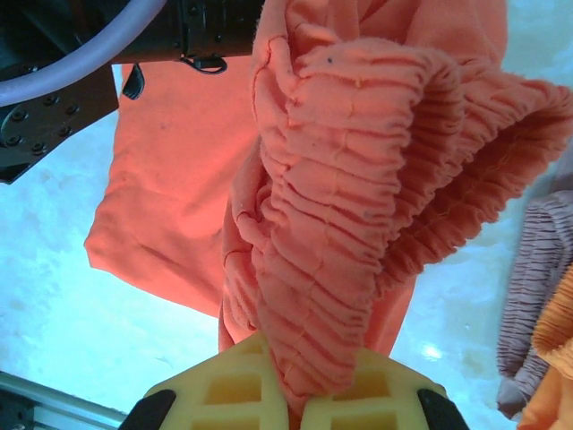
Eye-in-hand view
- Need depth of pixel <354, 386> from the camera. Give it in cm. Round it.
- 7 cm
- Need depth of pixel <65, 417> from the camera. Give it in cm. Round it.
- 43 cm
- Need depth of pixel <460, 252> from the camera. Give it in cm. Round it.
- 30 cm
